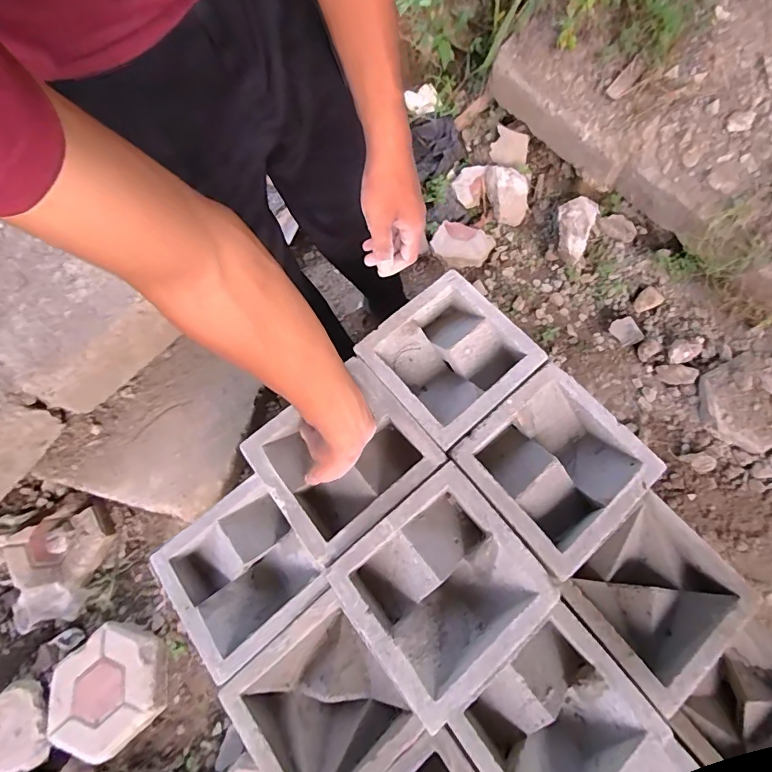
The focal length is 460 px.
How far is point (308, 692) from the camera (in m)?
0.55
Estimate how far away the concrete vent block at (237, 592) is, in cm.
65.6
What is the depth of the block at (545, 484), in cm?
62.2
